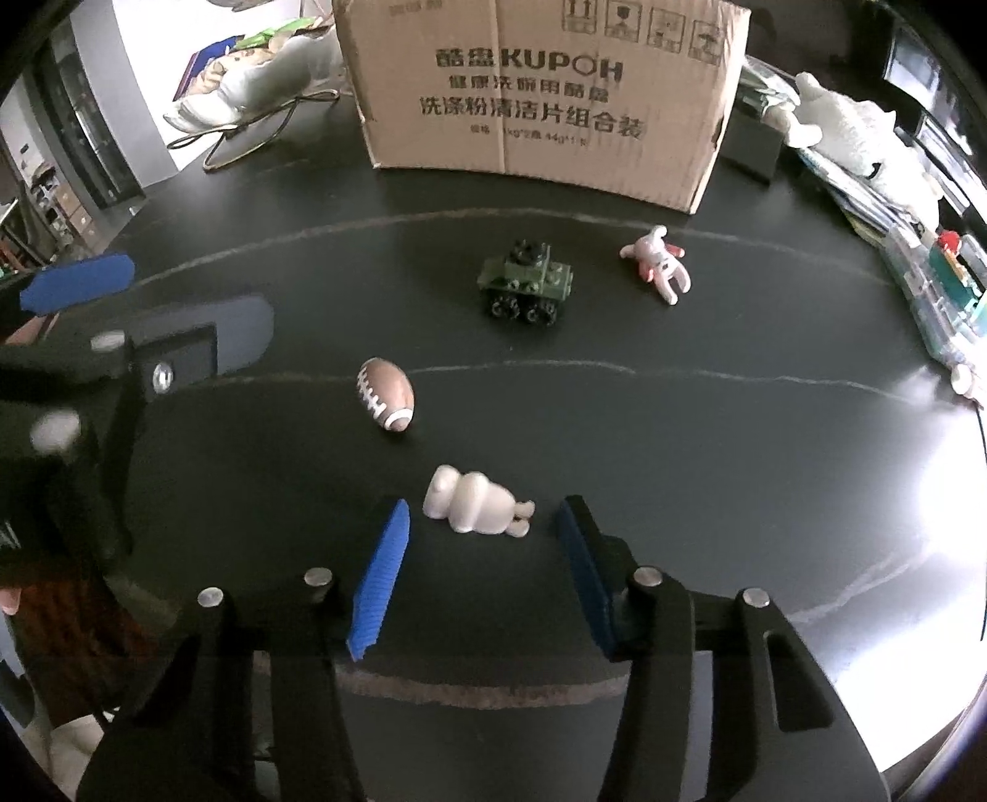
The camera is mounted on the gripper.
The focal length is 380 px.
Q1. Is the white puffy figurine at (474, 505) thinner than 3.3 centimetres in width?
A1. Yes.

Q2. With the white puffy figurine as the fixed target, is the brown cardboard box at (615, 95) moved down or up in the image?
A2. Down.

